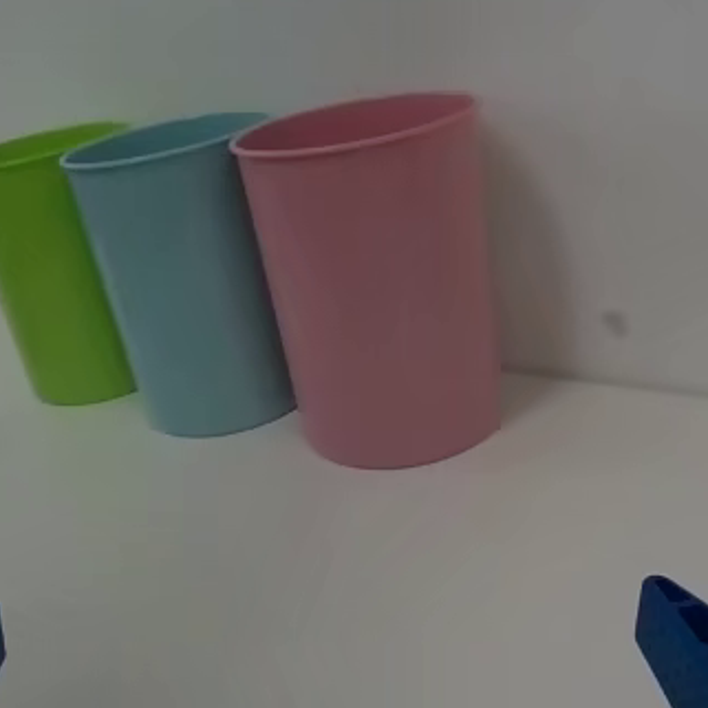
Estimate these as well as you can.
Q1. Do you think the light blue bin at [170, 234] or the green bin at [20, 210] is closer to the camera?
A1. the light blue bin

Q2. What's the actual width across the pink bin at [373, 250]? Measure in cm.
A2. about 13.7 cm

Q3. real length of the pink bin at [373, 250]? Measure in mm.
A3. about 249 mm

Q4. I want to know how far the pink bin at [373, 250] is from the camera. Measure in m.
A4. about 0.496 m

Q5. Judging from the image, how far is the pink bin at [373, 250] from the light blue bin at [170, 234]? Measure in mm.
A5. about 155 mm

